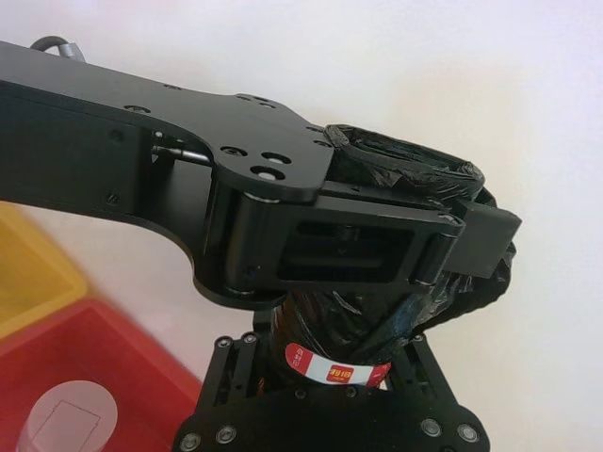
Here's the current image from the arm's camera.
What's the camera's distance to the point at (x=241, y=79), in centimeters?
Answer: Approximately 23.5 cm.
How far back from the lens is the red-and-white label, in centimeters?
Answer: It's 11.6 cm away.
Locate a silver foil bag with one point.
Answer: I'd need a view that shows the silver foil bag, and this one doesn't.
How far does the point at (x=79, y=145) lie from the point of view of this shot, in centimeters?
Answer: Depth: 7.0 cm.
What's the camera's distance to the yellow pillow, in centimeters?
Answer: I don't see a yellow pillow.
